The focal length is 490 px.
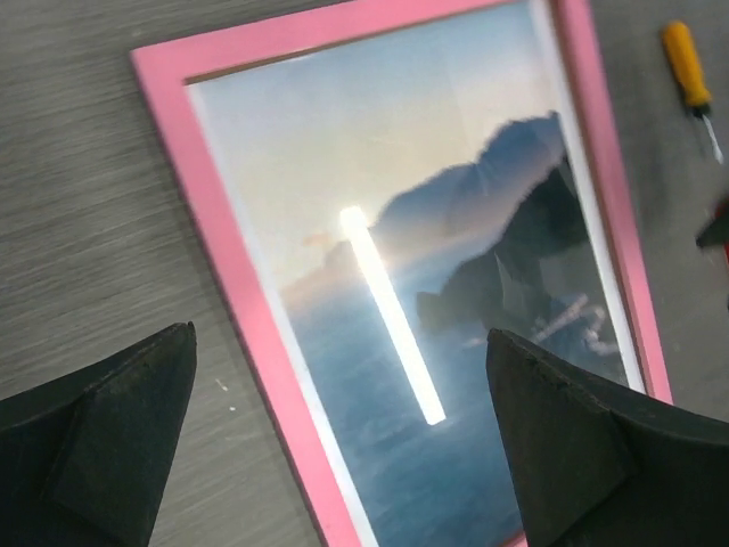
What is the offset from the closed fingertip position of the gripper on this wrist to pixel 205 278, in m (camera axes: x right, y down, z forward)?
(-0.090, -0.016, 0.150)

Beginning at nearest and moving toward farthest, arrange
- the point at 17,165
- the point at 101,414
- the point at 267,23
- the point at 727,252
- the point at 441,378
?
the point at 101,414, the point at 17,165, the point at 267,23, the point at 441,378, the point at 727,252

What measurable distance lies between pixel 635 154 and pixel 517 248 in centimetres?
15.7

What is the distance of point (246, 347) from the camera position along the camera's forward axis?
311 millimetres

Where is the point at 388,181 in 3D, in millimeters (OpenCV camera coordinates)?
(17, -64, 344)

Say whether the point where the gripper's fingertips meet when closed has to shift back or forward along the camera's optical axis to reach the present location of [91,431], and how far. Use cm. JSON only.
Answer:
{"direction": "back", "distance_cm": 6.2}

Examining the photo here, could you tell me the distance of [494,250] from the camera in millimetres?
386

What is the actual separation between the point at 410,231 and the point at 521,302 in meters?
0.116

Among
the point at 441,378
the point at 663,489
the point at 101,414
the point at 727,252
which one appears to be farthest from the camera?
the point at 727,252

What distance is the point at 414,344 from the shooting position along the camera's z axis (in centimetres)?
36.0

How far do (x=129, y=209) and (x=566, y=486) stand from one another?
10.44 inches

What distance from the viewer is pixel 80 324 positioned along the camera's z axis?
0.272 metres

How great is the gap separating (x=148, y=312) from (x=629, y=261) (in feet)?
1.296

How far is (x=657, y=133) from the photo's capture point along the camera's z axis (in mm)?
456

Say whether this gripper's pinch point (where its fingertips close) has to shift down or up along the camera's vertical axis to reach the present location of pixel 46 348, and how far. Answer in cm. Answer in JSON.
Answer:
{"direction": "down", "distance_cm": 2.3}

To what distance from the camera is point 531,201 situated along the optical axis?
1.303ft

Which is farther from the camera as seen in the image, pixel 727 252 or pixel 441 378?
pixel 727 252

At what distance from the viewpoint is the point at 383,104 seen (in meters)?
0.339

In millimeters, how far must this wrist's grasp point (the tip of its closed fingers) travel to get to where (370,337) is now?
199

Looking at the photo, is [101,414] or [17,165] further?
[17,165]

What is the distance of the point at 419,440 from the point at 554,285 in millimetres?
169

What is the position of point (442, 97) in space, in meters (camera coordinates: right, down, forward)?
(0.056, -0.127, 0.358)

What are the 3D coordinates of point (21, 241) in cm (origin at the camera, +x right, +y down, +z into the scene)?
(-18.5, -1.8, 25.8)

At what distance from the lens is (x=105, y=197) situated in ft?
0.898

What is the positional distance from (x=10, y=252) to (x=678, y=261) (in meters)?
0.539

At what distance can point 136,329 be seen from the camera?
11.18 inches
